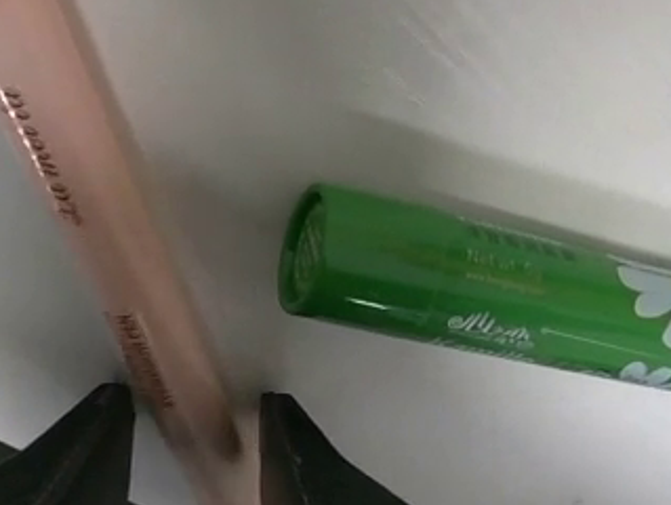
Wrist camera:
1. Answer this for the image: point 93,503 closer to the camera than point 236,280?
Yes.
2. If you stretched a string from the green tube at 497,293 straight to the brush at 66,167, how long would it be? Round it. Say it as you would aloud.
Six centimetres.
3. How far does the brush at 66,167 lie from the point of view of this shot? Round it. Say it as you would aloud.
Eleven centimetres.
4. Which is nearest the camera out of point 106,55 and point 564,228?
Point 106,55.
